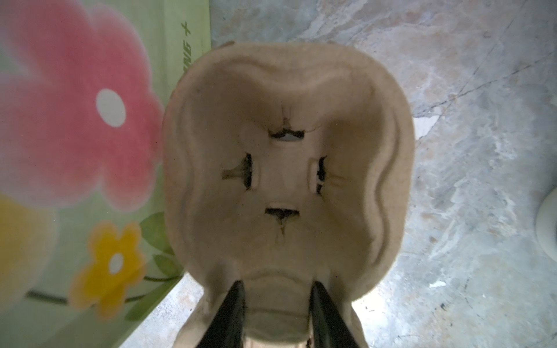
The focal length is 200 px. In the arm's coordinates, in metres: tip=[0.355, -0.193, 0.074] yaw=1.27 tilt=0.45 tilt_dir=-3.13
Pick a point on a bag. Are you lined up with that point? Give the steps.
Bag: at (75, 135)
Spot straight below the gripper: (272, 292)
Offset right in the picture ~ -0.051 m
Offset up in the picture ~ 0.065 m
Picture right, in the arm's axes = (cos(yaw), sin(yaw)) = (cos(1.27), sin(1.27)) = (0.296, 0.955)
Picture up, in the arm's axes = (-sin(yaw), cos(yaw)) = (-0.955, 0.296)
Move = offset right * picture right + offset up * picture up = -0.051 * (0.296, 0.955) + 0.065 * (-0.955, 0.296) = (-0.077, -0.029) m
New position = tip + move = (0.355, -0.193) + (-0.077, -0.029) = (0.278, -0.222) m
Length of the move = sqrt((-0.077)**2 + (-0.029)**2) = 0.082 m
Lined up (within 0.02 m)? 0.082 >= 0.02, so no
